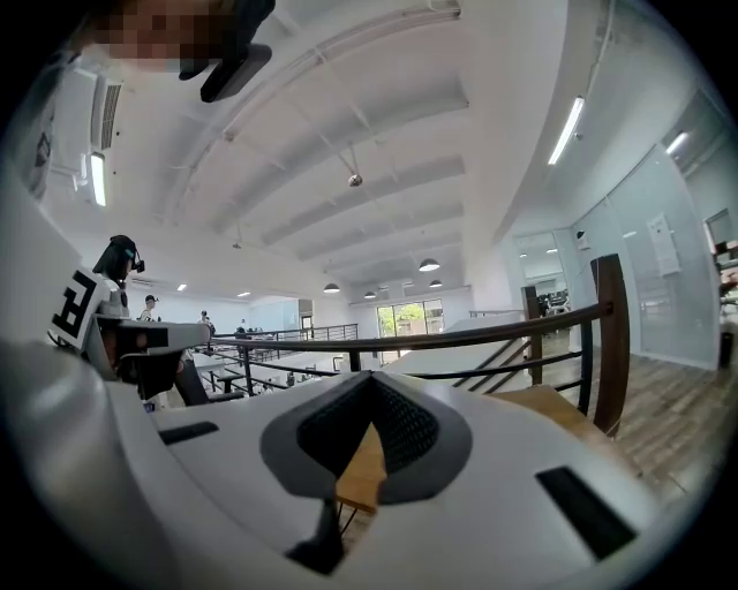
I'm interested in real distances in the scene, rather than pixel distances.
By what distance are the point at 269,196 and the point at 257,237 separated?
215.3cm

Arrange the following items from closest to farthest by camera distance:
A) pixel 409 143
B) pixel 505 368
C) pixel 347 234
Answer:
pixel 505 368, pixel 409 143, pixel 347 234

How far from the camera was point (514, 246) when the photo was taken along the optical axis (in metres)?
2.952

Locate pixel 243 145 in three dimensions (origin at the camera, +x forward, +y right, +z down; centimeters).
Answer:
(202.5, -211.5, -236.8)

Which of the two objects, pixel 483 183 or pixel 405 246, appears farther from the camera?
pixel 405 246

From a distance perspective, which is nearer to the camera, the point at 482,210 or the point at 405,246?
the point at 482,210

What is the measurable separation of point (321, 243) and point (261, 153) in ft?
12.291

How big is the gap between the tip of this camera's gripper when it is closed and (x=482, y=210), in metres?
3.734

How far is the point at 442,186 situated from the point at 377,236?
96.77 inches

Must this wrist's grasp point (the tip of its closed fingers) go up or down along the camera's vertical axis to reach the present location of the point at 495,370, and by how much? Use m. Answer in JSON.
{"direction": "down", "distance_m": 0.398}

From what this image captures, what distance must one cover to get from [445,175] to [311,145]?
2.702 metres

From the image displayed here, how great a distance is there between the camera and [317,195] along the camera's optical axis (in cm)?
373.4

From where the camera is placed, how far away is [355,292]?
7772 mm

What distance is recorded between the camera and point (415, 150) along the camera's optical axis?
2.711 m

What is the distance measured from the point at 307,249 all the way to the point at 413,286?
4.486 meters

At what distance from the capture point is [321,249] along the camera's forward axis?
6034 millimetres

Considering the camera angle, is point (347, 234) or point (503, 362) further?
point (347, 234)

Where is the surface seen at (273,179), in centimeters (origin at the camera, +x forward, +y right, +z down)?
(295.2, -198.1, -221.9)

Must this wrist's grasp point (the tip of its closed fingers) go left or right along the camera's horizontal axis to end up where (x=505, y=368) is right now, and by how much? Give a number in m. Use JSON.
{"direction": "right", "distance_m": 0.737}

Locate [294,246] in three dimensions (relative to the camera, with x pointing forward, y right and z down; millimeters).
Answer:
(5856, -2733, -1504)

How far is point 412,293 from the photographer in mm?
7240

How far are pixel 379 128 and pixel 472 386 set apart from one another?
400.6 centimetres

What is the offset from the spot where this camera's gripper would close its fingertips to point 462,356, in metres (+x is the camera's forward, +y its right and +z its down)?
(2.145, 1.323, 0.933)

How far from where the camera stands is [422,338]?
0.947m

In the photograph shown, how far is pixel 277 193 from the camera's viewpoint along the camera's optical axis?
11.074ft

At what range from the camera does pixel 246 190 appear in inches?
119.34

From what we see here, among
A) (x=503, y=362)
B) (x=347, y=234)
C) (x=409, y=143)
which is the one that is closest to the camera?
(x=503, y=362)
